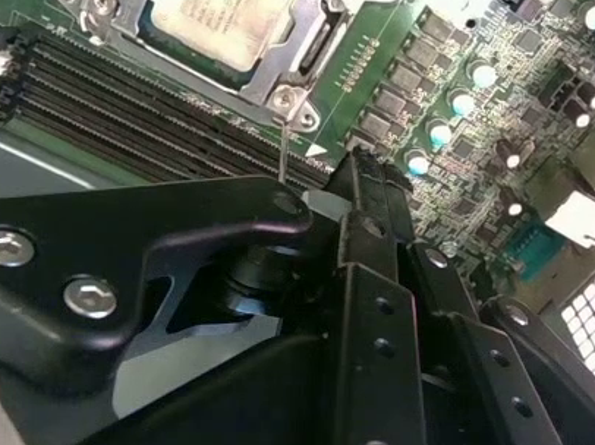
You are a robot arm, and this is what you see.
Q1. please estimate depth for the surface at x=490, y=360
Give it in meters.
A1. 0.089 meters.

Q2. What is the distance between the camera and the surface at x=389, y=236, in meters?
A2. 0.121 meters.

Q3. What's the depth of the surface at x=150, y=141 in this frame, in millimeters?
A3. 229 millimeters.

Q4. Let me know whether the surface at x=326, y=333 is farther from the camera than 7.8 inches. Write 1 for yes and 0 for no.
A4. 0

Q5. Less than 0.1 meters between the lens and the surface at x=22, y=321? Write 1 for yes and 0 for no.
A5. 1

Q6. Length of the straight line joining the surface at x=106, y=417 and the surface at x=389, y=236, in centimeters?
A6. 6.9 centimeters.

